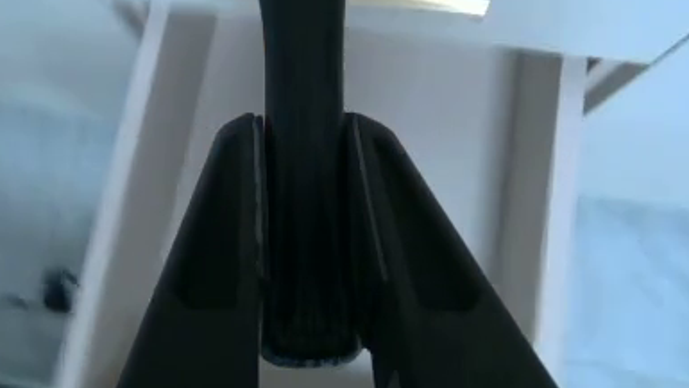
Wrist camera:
camera-to-spot at (x=59, y=254) distance - 36.7 inches
camera-to-spot at (x=195, y=70) distance - 22.2 inches
camera-to-spot at (x=485, y=222) distance - 24.7 inches
camera-to-spot at (x=587, y=256) distance - 37.5 inches
